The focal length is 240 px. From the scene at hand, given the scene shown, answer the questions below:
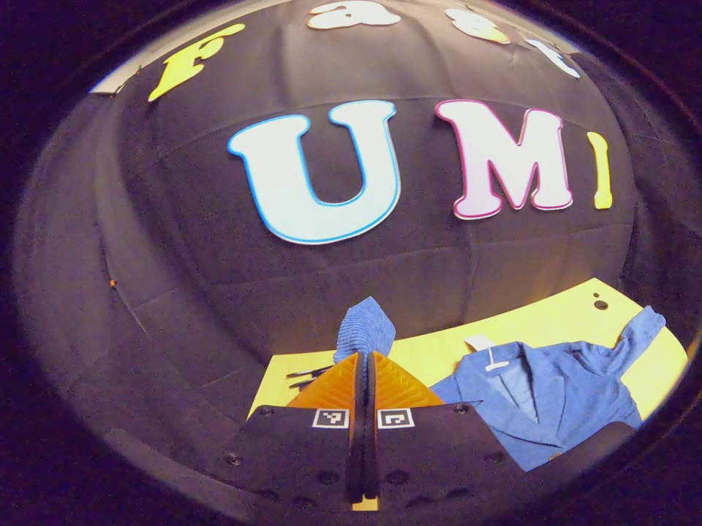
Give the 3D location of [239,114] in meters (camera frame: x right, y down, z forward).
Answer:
(-0.224, -0.331, 0.330)

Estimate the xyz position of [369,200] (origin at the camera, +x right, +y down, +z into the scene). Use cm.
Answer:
(3.3, -13.1, 41.6)

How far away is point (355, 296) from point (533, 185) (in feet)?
1.68

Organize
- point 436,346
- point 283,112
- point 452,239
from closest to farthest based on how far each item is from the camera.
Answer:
point 283,112 < point 452,239 < point 436,346

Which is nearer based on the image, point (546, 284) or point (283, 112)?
point (283, 112)

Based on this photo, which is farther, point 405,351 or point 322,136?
point 405,351

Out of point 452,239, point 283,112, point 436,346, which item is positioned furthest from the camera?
point 436,346

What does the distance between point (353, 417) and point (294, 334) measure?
52.6 centimetres

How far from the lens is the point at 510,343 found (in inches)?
16.35

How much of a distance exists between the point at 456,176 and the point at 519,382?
499 millimetres

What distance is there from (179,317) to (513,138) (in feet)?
3.12

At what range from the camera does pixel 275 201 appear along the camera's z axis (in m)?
0.41

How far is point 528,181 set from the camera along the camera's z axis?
38.4cm

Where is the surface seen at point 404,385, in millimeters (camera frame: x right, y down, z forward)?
(23, 63, 91)

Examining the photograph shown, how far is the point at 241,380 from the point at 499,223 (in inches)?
34.01

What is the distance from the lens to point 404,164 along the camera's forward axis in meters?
0.39

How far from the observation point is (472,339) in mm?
505

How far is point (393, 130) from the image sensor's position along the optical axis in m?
0.36

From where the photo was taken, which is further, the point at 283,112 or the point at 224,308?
the point at 224,308

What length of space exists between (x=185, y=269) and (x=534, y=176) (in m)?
0.86

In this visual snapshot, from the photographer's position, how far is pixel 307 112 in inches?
13.40

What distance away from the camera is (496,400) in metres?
0.30

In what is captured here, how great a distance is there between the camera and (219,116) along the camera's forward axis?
1.069 feet
